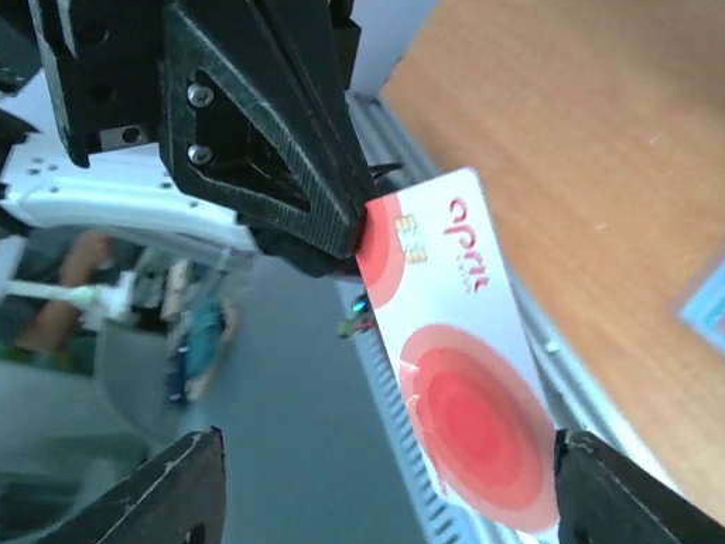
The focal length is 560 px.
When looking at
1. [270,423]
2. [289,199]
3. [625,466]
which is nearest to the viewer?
[625,466]

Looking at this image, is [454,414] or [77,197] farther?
[77,197]

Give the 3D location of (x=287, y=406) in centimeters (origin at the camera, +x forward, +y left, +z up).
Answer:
(60.7, 8.1, -14.5)

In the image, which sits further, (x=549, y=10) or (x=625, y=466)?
(x=549, y=10)

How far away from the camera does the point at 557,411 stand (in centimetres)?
33.7

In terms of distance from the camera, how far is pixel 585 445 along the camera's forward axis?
0.09 meters

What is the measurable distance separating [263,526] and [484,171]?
41.6cm

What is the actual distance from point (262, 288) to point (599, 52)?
1.709ft

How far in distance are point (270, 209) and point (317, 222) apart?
20 mm

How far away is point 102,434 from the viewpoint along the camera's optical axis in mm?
2916

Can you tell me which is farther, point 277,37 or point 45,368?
point 45,368

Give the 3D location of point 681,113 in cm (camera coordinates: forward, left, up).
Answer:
(31.8, -19.0, 9.4)

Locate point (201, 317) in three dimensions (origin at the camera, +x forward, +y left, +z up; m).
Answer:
(0.843, 0.241, -0.067)

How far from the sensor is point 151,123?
0.18 m

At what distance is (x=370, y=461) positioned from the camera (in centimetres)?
46.3

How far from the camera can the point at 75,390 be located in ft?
9.43

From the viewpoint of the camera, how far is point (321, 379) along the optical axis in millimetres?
568

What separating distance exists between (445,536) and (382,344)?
0.564 feet

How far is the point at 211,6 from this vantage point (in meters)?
0.14

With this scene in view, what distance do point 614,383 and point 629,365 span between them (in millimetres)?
14

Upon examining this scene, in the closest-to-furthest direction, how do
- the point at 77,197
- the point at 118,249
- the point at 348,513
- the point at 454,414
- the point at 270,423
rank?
the point at 454,414, the point at 77,197, the point at 348,513, the point at 270,423, the point at 118,249

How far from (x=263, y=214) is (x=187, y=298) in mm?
907

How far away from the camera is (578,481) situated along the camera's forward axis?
0.09 meters
